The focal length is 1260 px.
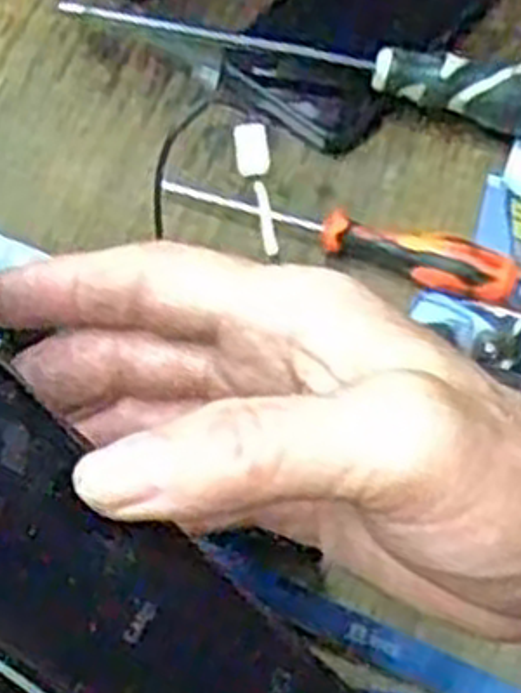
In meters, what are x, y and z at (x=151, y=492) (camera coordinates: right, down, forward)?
(-0.021, 0.029, 0.244)

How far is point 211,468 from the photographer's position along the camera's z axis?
0.789 feet

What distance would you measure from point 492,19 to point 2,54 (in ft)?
0.819

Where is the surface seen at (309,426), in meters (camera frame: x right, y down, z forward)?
(0.009, 0.015, 0.239)

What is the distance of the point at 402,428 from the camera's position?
239 millimetres

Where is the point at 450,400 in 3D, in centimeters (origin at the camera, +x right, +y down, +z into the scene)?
(3.6, 1.0, 24.4)

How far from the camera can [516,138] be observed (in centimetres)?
60.9

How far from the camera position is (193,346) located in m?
0.312

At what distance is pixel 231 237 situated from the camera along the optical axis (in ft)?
1.913

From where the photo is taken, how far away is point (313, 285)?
28.6cm

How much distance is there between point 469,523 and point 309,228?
0.330 meters

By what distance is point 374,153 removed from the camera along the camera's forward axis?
0.606 meters

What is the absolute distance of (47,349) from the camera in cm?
32.0

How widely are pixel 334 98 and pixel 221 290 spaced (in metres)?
0.328

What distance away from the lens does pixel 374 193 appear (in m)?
0.603
